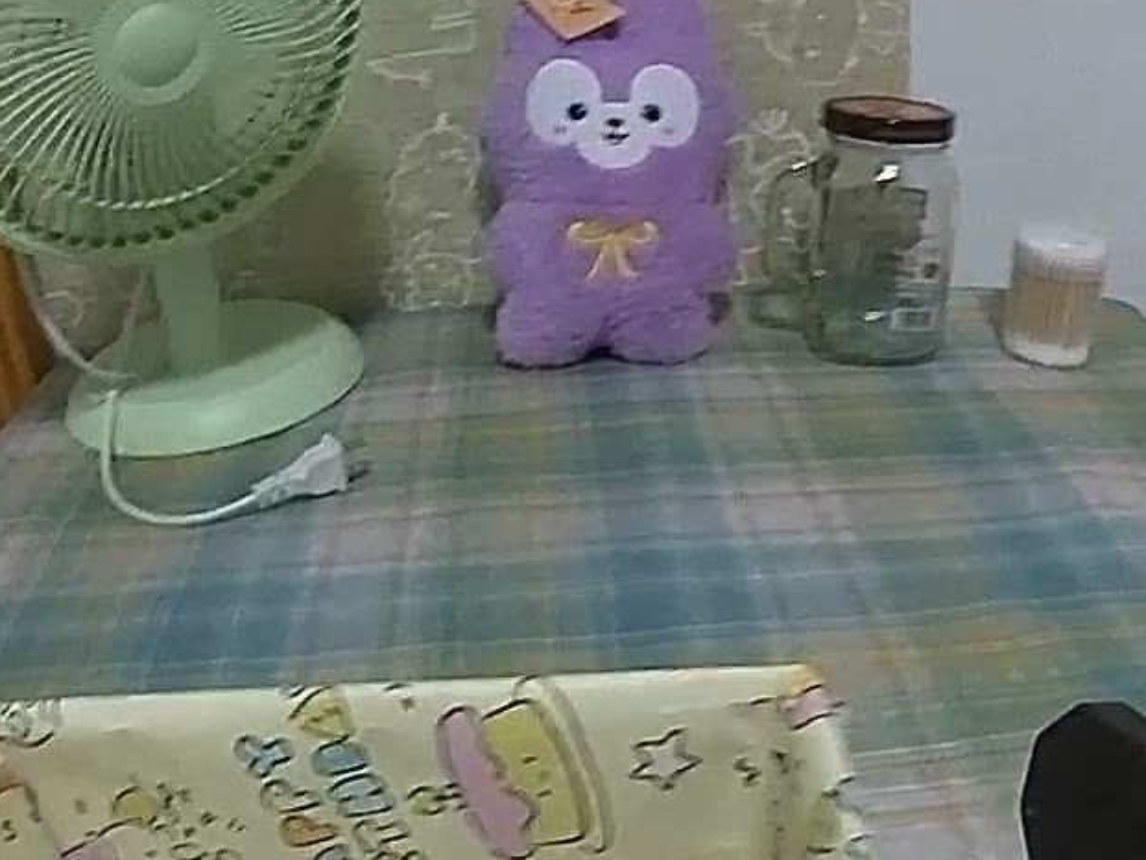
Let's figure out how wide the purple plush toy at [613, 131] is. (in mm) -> 130 millimetres
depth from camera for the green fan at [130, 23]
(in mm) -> 386 millimetres
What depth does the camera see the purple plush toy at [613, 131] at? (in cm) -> 56.9 centimetres
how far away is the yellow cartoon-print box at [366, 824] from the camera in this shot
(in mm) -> 246 millimetres
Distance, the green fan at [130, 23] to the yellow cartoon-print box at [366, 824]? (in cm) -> 35.1 centimetres
